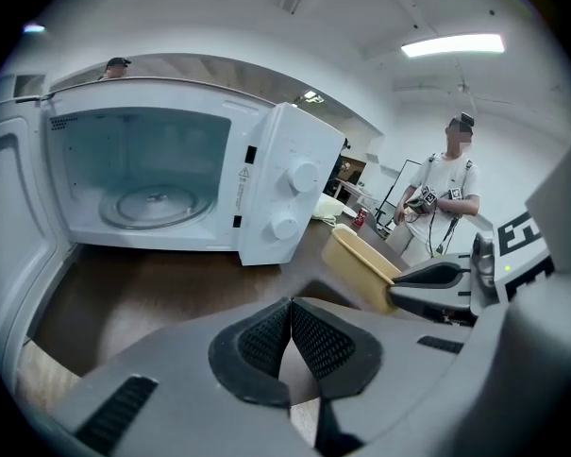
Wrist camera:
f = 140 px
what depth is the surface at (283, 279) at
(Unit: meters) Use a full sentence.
From where the picture was taken, the surface at (283, 279) is about 0.258 m away.
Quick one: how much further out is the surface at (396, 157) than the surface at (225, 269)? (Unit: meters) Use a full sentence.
Relative to the camera, the surface at (396, 157) is deeper than the surface at (225, 269) by 2.108 m.
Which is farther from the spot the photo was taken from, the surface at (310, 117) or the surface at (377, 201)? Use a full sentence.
Between the surface at (310, 117) and the surface at (377, 201), the one lying at greater depth is the surface at (377, 201).
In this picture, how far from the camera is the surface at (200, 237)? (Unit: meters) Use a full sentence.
Judging by eye, the surface at (200, 237) is 0.214 m from the camera.
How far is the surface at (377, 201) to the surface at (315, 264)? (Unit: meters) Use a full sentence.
In the real scene, the surface at (377, 201) and the surface at (315, 264) are separated by 3.154 m, point to point.
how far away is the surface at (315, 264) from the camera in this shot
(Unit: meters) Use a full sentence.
In this image, the depth of the surface at (315, 264) is roughly 0.327 m.
